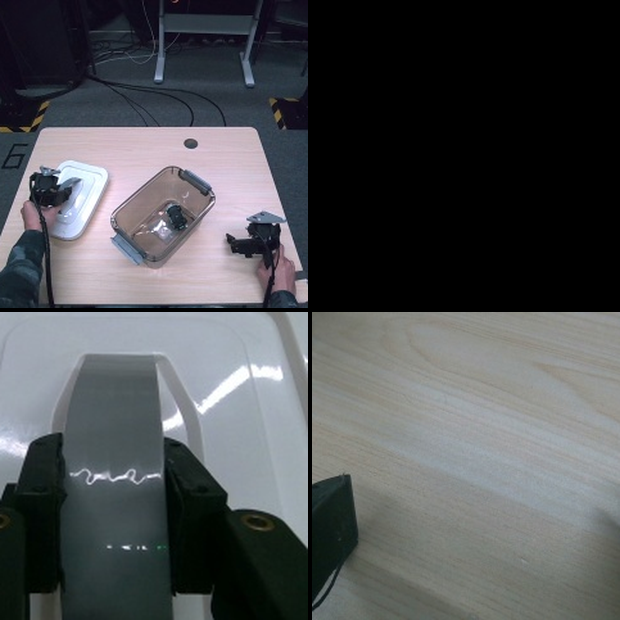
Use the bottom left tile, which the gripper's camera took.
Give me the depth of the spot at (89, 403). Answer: about 10.3 centimetres
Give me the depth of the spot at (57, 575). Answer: about 8.0 centimetres
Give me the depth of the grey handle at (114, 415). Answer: about 9.9 centimetres
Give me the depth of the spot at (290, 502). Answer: about 16.3 centimetres
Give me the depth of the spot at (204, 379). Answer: about 18.0 centimetres
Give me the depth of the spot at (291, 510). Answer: about 16.1 centimetres
